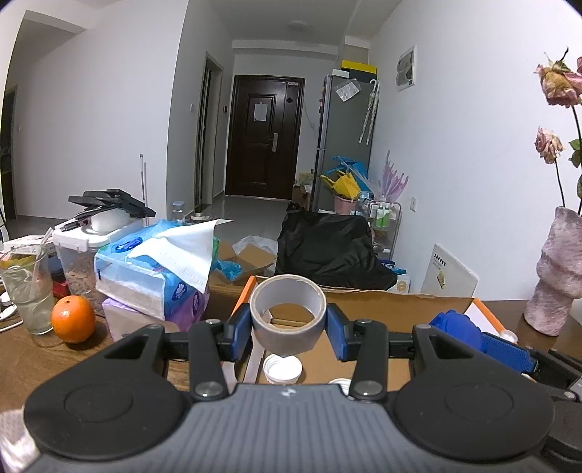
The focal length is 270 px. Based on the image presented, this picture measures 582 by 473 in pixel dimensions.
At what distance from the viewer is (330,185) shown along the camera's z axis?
8.352ft

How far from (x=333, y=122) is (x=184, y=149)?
1595 mm

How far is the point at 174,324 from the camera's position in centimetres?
25.1

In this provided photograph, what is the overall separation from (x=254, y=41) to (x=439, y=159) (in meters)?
3.710

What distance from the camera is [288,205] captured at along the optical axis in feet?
13.793

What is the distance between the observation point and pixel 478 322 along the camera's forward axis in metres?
0.299

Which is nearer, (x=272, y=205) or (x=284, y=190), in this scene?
(x=272, y=205)

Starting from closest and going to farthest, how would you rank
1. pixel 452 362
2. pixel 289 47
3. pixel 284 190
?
pixel 452 362 < pixel 289 47 < pixel 284 190

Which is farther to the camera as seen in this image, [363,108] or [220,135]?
[220,135]

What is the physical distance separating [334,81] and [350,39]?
1.059 meters

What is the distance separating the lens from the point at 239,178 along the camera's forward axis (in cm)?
446.5

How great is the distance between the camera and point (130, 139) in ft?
7.035

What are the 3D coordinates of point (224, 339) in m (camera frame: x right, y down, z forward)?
(-0.026, 0.038, 0.101)

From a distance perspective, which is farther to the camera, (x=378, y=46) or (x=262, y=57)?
(x=262, y=57)

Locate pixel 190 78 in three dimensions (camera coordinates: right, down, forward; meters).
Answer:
(-1.054, -1.732, 2.347)

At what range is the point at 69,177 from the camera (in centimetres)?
221.3

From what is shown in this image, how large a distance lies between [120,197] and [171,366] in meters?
0.209

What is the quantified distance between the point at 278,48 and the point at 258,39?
35.7cm

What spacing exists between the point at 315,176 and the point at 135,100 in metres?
2.029

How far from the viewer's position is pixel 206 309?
37.2cm

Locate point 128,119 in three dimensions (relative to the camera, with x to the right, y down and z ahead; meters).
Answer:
(-1.549, -1.174, 2.075)

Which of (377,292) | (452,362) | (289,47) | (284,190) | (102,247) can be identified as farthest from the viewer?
(284,190)

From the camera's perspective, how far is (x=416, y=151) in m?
1.605
